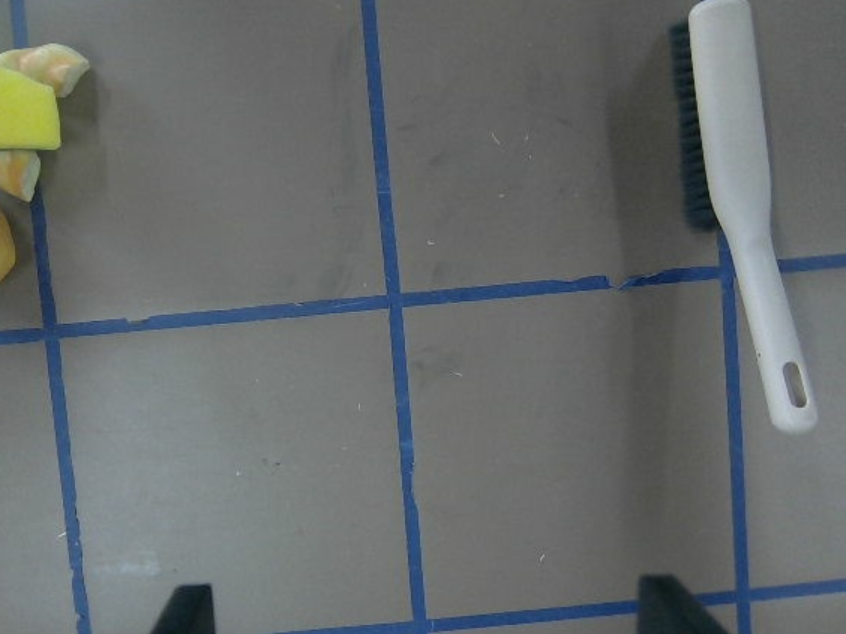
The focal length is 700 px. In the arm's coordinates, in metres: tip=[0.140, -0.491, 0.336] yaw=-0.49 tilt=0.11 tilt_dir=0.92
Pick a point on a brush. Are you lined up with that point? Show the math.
Brush: at (728, 186)
Going straight down, the gripper lands at: (382, 427)
Gap right in the picture ≈ 0.219 m
Gap up in the picture ≈ 0.154 m
Picture right, in the arm's axes = (cos(yaw), sin(yaw)) = (cos(-0.49), sin(-0.49)) = (0.882, -0.471)
Picture up, in the arm's axes = (-sin(yaw), cos(yaw)) = (0.471, 0.882)
Move = gap right × picture right + gap up × picture up = 0.219 × (0.882, -0.471) + 0.154 × (0.471, 0.882) = (0.266, 0.033) m
Goal = tip + move = (0.140, -0.491) + (0.266, 0.033) = (0.406, -0.458) m
Distance to move = √(0.266² + 0.033²) = 0.268 m
Lined up (within 0.02 m)? 0.268 ≥ 0.02, so no
